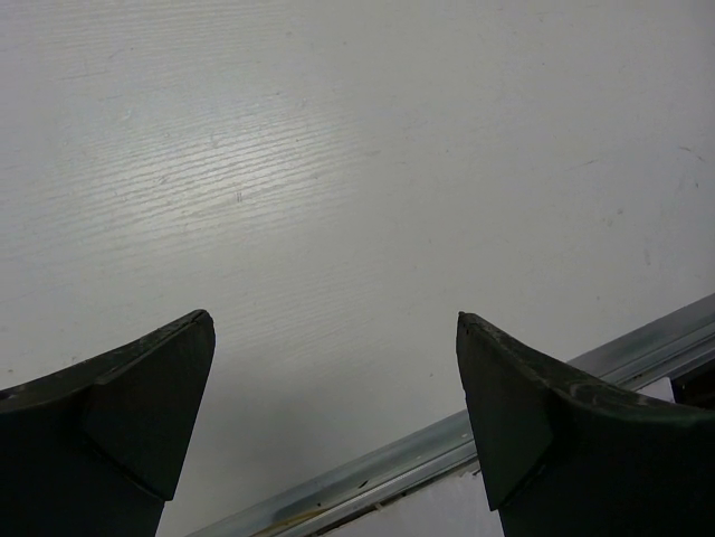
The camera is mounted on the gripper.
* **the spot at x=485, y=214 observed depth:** 34.9 cm.
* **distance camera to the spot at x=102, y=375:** 8.9 cm.
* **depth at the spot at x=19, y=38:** 26.1 cm.
